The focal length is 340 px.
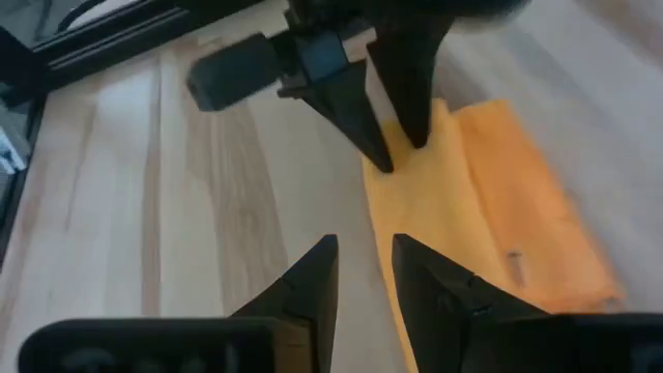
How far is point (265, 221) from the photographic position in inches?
9.20

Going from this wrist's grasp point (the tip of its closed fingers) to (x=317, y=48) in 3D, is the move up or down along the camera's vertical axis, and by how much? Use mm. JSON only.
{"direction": "up", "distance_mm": 85}

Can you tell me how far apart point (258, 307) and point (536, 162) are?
0.210 metres

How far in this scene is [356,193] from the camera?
0.750 ft

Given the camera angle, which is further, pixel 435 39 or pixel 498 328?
pixel 435 39

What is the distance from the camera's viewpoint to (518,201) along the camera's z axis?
0.660ft

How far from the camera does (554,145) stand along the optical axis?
215mm

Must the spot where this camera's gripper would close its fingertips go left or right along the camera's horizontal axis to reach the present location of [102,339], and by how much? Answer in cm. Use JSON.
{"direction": "left", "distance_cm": 3.5}

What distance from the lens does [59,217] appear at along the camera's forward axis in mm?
278

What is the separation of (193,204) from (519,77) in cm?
26.2

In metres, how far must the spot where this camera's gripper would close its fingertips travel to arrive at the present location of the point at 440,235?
0.107

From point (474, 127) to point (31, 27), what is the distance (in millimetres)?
488

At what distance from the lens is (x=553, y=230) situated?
0.618 ft

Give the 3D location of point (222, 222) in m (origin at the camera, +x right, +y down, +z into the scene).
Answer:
(-0.078, 0.024, 0.241)

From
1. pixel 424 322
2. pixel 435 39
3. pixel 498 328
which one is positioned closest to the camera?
pixel 498 328

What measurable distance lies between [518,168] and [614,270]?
2.90 inches

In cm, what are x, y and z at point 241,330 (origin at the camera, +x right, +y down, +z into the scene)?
(-0.9, 1.5, 3.5)

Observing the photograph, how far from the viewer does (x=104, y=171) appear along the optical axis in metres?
0.295

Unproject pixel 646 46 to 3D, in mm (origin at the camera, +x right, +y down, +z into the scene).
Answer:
(224, -101, 237)

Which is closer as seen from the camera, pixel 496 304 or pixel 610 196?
pixel 496 304

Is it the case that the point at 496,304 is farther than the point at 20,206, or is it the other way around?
the point at 20,206

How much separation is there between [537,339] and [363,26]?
169mm

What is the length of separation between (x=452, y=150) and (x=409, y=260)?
0.158 m

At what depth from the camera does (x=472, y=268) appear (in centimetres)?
18.5

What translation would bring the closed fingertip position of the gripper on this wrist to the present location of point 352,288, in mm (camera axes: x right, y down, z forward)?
(2, 41, 89)

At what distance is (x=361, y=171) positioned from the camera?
0.776 feet

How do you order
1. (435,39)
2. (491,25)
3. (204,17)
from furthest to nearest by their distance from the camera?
(204,17) → (491,25) → (435,39)
